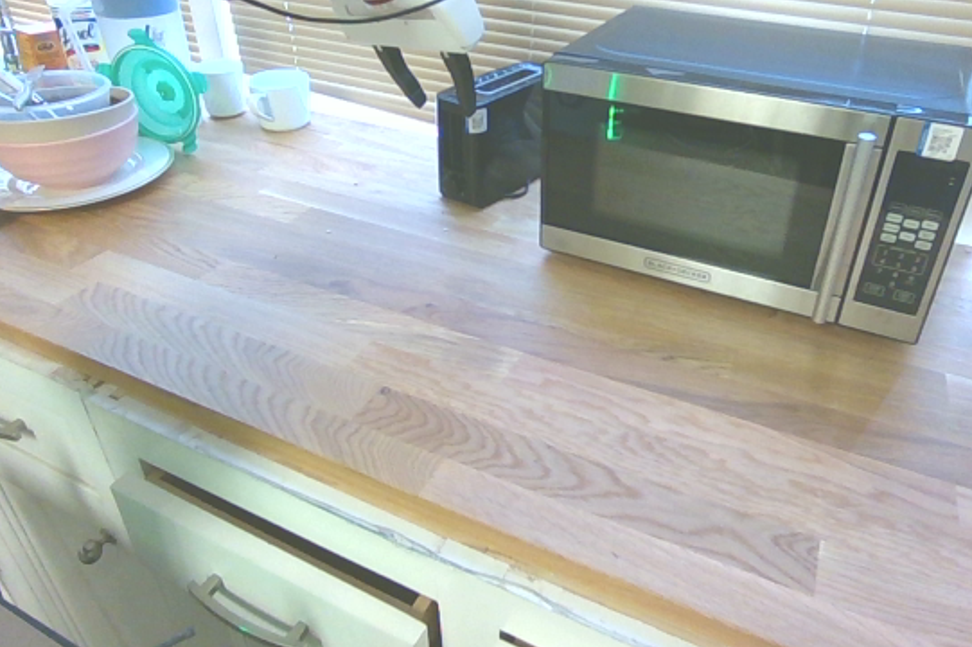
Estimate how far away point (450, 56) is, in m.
0.775
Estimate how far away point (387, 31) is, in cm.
79.2
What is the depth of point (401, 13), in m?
0.758
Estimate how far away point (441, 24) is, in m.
0.731
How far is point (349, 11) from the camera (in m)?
0.804
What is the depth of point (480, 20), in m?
0.734
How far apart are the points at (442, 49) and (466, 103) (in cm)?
7.5
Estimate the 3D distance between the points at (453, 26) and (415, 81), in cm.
16.8
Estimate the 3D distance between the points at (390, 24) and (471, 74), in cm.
10.4
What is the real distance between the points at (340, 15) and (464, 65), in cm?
16.3
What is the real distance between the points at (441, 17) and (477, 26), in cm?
3.8
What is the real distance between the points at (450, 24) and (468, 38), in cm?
2.3
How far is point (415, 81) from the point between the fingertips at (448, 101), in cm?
4.8
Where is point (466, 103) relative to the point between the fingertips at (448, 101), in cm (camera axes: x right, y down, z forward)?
2.6, 0.9, -4.0
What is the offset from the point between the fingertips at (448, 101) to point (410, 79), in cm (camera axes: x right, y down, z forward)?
-4.6, -2.6, -0.3
